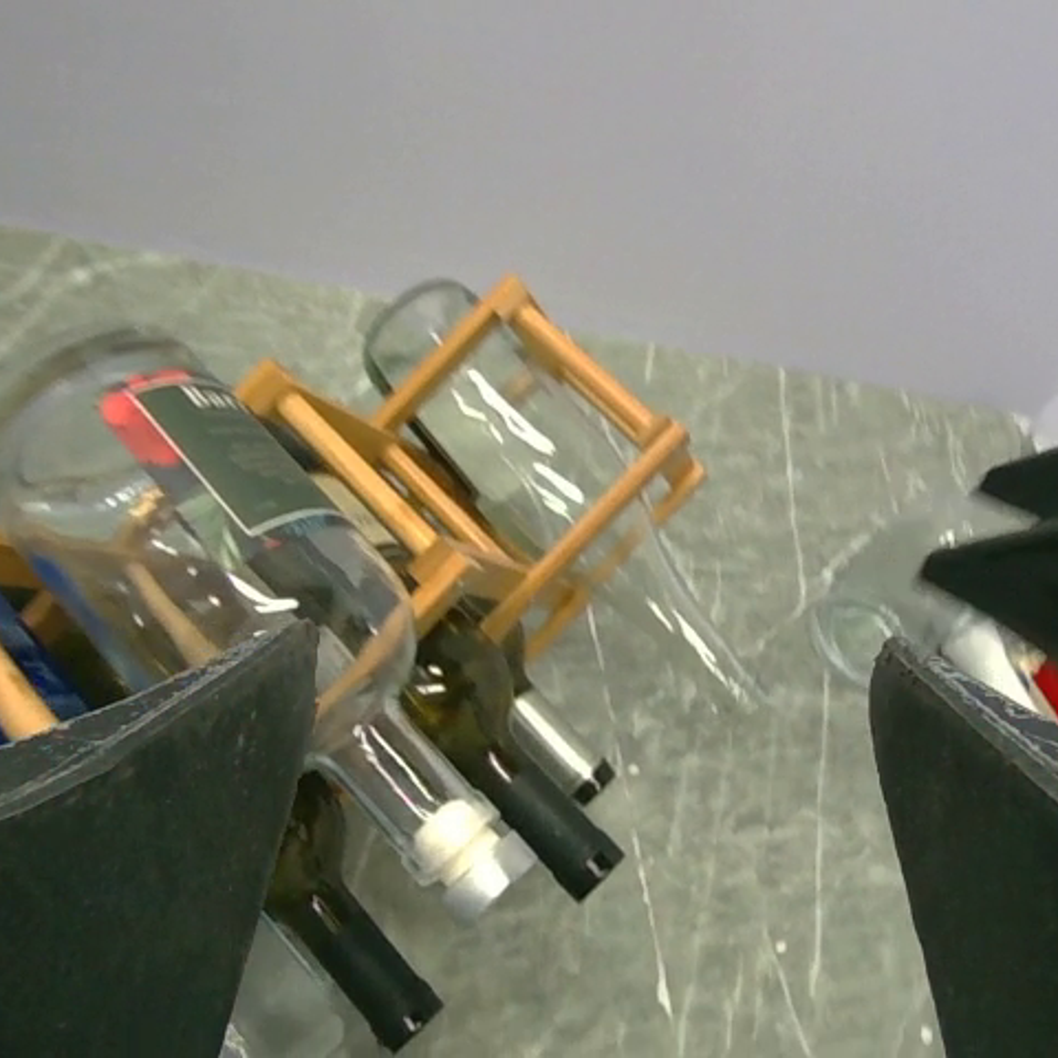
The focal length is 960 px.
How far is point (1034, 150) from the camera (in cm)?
84.8
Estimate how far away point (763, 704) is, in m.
0.710
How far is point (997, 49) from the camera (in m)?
0.766
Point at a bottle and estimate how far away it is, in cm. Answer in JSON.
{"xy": [135, 483], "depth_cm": 30.4}
